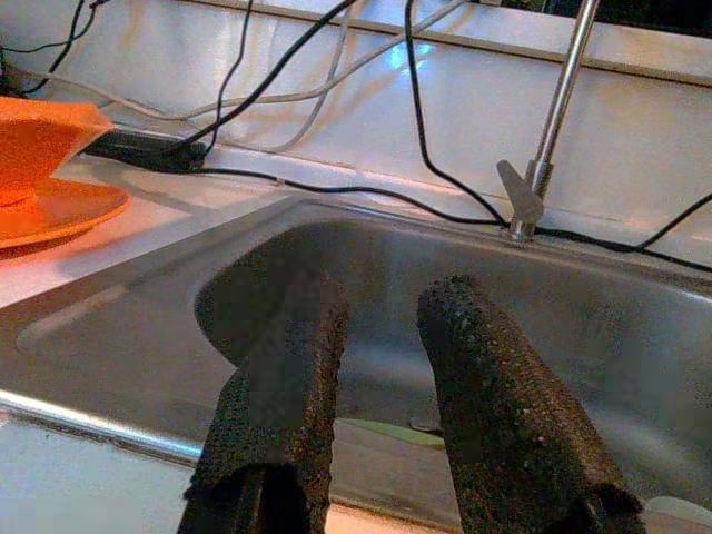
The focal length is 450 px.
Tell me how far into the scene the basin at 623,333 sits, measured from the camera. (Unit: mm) 454
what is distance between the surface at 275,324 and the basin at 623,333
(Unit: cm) 48
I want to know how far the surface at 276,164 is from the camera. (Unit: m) 0.56
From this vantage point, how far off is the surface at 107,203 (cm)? 28
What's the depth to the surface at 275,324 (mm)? 81
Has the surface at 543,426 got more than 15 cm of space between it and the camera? No.
